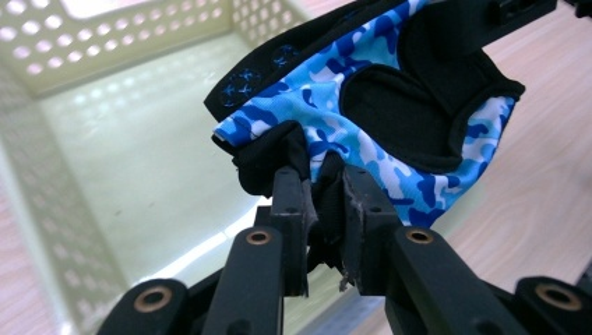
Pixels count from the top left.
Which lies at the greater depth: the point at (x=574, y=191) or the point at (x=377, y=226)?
the point at (x=574, y=191)
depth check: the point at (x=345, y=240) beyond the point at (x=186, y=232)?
nope
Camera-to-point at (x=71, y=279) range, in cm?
approx. 13.5 cm
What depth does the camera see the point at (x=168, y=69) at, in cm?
approx. 28.5 cm
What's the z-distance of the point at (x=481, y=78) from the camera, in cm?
approx. 13.0 cm
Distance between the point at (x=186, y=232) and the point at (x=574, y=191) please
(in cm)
approx. 34.7 cm
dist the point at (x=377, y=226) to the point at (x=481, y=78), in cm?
approx. 10.0 cm
